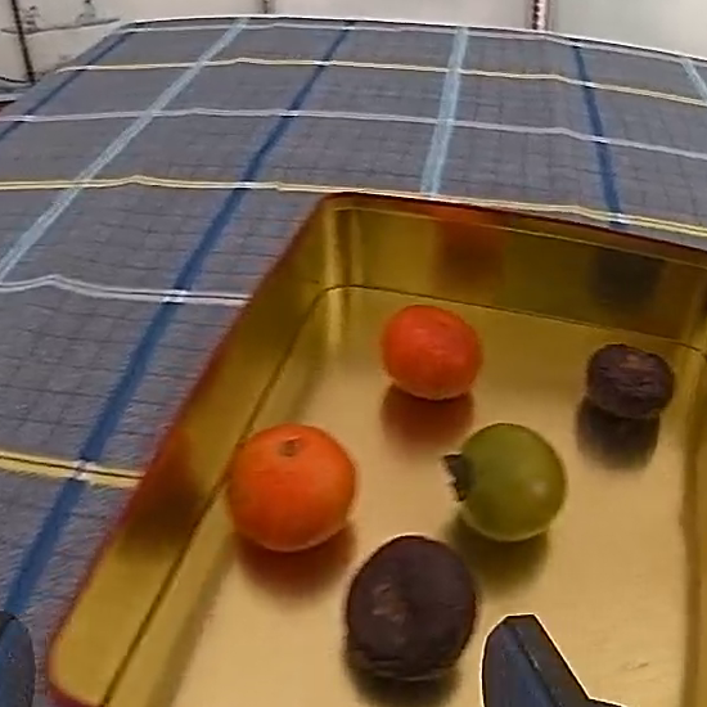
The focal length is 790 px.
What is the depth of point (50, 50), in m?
1.369
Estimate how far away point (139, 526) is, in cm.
21.5
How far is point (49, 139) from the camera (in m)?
0.516
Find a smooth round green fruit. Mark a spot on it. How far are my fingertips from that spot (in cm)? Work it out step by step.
Where the fingertips would meet: at (252, 621), depth: about 13.1 cm
Smooth round green fruit: at (504, 476), depth: about 22.8 cm
Ahead = object depth - fingertip depth = 22.8 - 13.1 = 9.7 cm
Right of the fingertips: about 7.5 cm
Down from the fingertips: about -1.7 cm
Total distance = sqrt(ahead^2 + right^2 + down^2) = sqrt(9.7^2 + 7.5^2 + (-1.7)^2) = 12.4 cm
